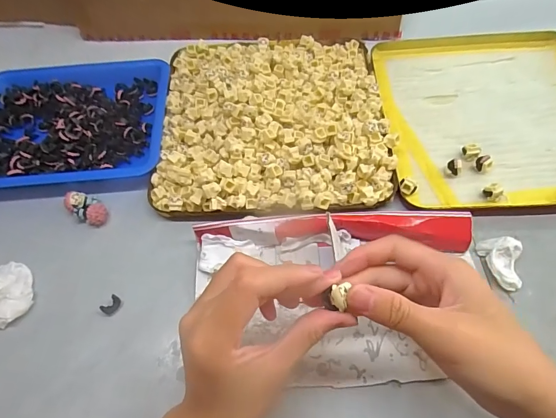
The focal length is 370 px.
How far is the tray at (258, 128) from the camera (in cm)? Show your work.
Edges: (150, 175), (396, 175)
Physical span ≈ 26.4 cm
Span in the image = 396 - 150 = 246 px
Distance = focal length × physical span / span in the image = 370 × 26.4 / 246 = 39.7 cm
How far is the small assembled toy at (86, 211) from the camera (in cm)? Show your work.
Edges: (63, 197), (107, 219)
Physical span ≈ 4.7 cm
Span in the image = √((107 - 63)² + (219 - 197)²) = 49 px
Distance = focal length × physical span / span in the image = 370 × 4.7 / 49 = 35.5 cm
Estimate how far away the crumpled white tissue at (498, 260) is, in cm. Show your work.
Edges: (508, 236), (508, 291)
Physical span ≈ 4.6 cm
Span in the image = 291 - 236 = 55 px
Distance = focal length × physical span / span in the image = 370 × 4.6 / 55 = 30.9 cm
